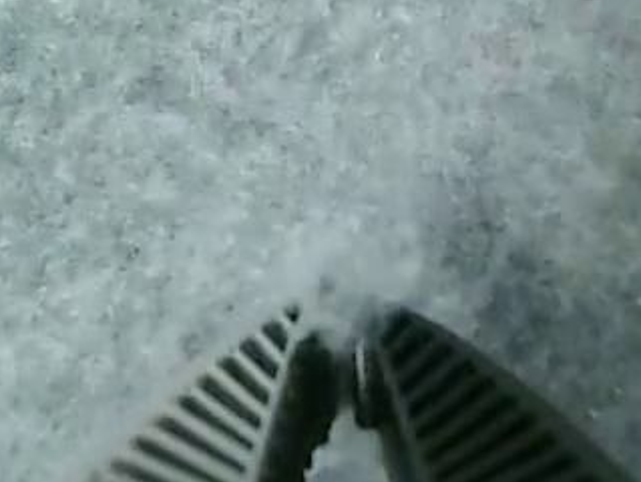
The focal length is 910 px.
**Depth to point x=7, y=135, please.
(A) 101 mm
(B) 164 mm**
(B)

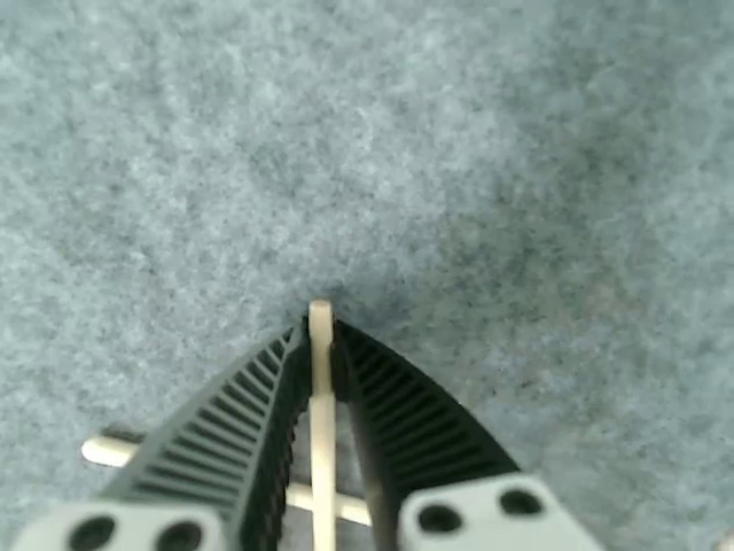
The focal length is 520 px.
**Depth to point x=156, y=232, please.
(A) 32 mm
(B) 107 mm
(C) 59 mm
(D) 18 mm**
(B)

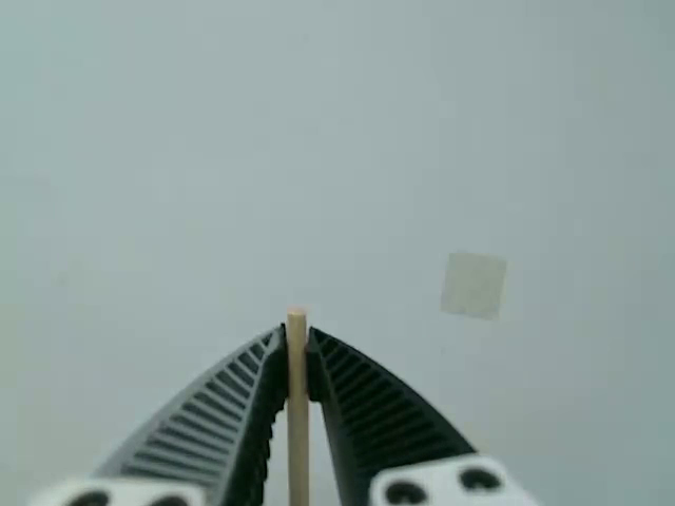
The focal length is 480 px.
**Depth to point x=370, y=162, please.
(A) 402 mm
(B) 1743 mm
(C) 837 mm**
(A)

